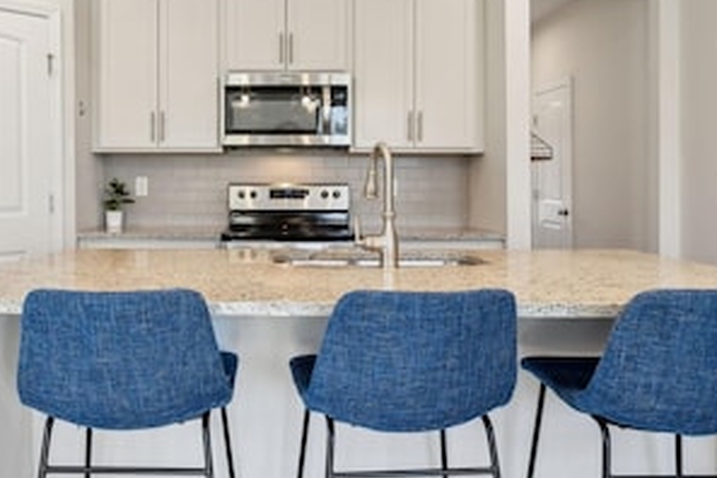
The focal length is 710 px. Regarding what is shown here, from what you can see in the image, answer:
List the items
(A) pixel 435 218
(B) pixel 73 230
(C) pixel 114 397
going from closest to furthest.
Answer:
(C) pixel 114 397, (B) pixel 73 230, (A) pixel 435 218

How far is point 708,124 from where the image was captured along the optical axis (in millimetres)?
4381

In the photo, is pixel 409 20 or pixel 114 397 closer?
pixel 114 397

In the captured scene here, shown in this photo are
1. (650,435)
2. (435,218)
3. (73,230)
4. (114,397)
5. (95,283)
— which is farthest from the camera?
(435,218)

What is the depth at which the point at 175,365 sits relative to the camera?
143 centimetres

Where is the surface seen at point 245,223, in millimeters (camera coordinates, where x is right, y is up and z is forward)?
(-694, 99, 4165)

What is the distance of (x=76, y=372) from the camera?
138 centimetres

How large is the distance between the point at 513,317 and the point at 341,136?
2602 mm

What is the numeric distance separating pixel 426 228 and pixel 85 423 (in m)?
3.16

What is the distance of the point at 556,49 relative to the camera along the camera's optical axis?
632 cm

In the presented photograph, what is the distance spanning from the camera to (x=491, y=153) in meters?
4.03

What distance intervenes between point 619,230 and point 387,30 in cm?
234

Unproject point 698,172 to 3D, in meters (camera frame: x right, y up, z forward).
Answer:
(1.96, 0.41, 4.51)

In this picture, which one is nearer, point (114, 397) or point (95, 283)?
point (114, 397)

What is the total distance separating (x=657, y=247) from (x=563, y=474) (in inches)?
119

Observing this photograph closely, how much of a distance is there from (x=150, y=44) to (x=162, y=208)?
1.02 meters

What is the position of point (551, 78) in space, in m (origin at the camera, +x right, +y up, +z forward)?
(1.65, 1.43, 6.47)

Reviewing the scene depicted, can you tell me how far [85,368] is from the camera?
1.38 metres

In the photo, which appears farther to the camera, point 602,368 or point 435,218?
point 435,218

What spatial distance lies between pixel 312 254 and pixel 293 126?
1735 mm

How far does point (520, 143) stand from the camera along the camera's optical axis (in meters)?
3.78

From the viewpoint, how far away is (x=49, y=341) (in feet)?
4.51

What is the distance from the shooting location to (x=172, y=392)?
1.43 metres
